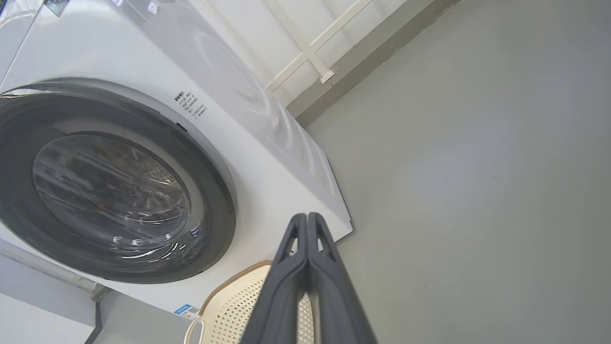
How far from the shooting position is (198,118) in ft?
1.355

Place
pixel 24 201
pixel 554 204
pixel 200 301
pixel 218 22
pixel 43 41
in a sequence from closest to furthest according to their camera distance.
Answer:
pixel 43 41, pixel 554 204, pixel 24 201, pixel 200 301, pixel 218 22

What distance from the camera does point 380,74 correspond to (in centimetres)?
105.7

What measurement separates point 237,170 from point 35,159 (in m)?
0.338

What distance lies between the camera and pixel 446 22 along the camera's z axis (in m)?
0.971

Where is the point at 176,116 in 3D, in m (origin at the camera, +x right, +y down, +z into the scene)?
(-0.198, -0.086, 0.399)

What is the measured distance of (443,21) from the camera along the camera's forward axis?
983 millimetres

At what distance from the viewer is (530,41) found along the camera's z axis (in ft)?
2.049

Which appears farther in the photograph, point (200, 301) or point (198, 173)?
point (200, 301)

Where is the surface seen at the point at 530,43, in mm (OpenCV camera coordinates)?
(533, -304, 620)

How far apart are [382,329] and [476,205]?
27.1 cm

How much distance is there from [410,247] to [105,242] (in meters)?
0.629

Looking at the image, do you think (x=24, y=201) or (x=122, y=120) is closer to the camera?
(x=122, y=120)

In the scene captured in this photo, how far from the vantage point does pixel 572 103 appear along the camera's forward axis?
46.3cm

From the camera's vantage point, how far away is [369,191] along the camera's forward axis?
67.3 cm

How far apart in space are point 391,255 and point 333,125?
624mm

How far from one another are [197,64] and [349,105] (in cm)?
73.4

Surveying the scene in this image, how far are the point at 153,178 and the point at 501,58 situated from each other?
837 mm

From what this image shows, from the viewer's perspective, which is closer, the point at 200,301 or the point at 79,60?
the point at 79,60

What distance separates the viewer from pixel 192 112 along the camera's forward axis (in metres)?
0.408

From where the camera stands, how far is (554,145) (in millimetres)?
442

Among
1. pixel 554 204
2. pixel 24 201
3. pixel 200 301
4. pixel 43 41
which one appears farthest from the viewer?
pixel 200 301

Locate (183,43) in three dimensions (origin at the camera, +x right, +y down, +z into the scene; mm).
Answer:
(-200, -210, 425)
